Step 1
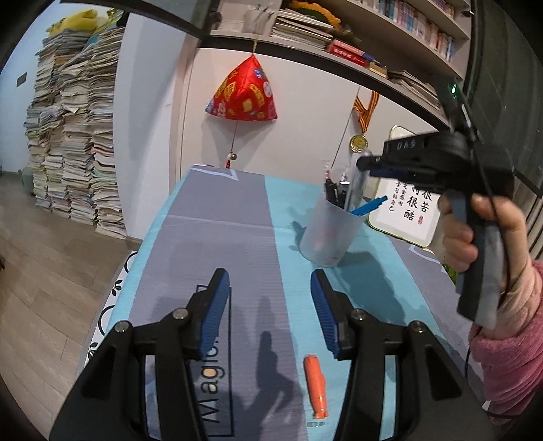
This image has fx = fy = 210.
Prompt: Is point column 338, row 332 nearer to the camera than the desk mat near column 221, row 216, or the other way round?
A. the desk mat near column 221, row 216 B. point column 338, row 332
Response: B.

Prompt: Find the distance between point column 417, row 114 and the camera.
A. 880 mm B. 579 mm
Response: B.

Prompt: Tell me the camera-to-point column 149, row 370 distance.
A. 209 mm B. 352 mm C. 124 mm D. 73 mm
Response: C.

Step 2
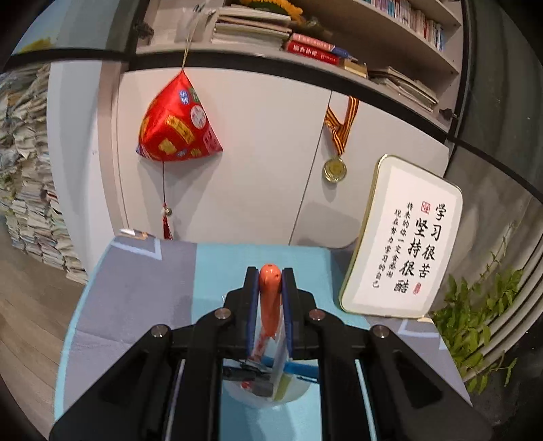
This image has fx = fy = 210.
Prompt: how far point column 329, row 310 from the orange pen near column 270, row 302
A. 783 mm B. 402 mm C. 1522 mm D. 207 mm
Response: D.

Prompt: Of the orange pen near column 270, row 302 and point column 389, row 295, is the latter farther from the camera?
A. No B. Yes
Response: B.

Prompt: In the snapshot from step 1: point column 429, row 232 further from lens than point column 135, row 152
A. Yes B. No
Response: B.

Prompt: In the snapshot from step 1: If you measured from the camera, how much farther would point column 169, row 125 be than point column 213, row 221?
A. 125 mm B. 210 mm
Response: B.

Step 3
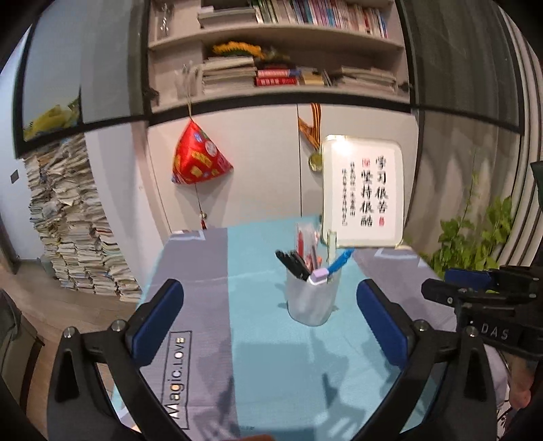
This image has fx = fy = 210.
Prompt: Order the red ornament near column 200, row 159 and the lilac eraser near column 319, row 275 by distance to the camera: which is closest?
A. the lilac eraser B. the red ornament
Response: A.

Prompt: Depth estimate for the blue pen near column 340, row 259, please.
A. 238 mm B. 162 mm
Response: A.

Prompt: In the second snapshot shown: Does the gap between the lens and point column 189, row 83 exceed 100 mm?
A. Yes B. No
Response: A.

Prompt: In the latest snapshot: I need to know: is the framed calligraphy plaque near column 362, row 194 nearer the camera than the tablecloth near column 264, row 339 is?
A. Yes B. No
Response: B.

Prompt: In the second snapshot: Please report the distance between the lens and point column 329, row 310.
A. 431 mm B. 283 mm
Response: B.

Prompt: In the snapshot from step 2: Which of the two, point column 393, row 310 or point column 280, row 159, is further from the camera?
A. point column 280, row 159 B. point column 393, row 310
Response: A.

